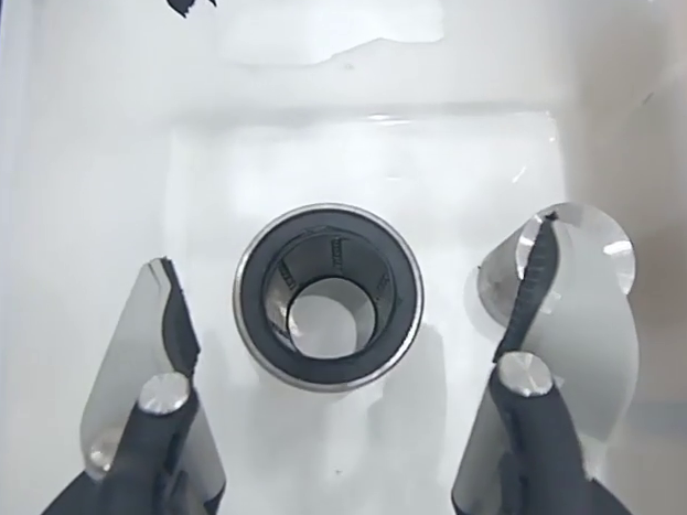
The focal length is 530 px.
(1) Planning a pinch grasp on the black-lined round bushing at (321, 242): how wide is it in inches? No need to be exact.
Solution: 2
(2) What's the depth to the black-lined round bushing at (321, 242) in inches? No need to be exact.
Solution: 6
